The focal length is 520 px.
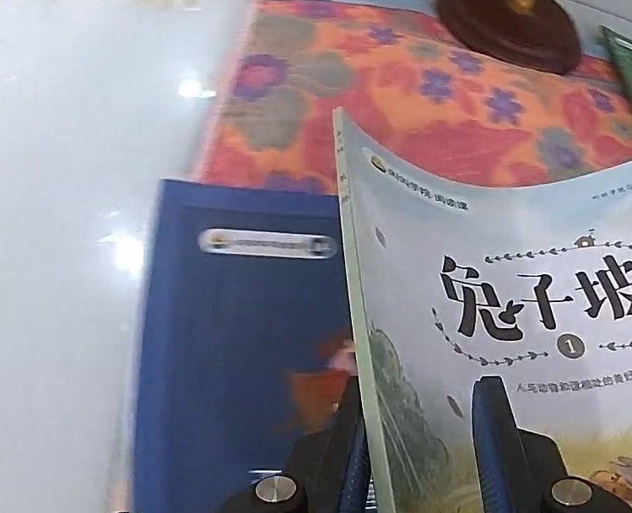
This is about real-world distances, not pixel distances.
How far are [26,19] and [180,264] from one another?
312 mm

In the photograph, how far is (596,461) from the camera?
13.1 centimetres

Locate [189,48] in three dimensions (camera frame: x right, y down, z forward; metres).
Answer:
(-0.095, -0.145, 0.340)

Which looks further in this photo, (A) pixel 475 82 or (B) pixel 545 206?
(A) pixel 475 82

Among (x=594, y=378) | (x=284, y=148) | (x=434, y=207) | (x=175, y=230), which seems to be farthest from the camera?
(x=284, y=148)

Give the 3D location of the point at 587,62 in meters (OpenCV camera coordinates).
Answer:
(0.232, -0.174, 0.387)

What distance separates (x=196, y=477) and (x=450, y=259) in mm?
117

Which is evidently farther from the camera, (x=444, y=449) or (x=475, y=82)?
(x=475, y=82)

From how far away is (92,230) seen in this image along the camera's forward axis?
0.26 m

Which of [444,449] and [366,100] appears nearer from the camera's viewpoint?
[444,449]

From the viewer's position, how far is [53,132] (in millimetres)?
293

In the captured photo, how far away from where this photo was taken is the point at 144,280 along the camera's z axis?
0.665 feet

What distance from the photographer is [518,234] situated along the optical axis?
0.620ft

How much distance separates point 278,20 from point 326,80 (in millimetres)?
75

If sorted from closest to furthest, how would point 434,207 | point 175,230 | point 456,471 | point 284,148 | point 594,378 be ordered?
point 456,471 → point 594,378 → point 434,207 → point 175,230 → point 284,148

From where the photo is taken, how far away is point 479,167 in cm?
29.4

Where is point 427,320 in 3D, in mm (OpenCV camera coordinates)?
(31, 18, 144)

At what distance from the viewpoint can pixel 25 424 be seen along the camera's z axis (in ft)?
0.68

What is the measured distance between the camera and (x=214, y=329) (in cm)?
19.9

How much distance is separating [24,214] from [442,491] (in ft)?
0.85

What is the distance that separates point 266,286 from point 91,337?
0.311 feet

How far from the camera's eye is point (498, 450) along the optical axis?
0.09 metres

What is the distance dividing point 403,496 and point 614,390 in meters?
0.09
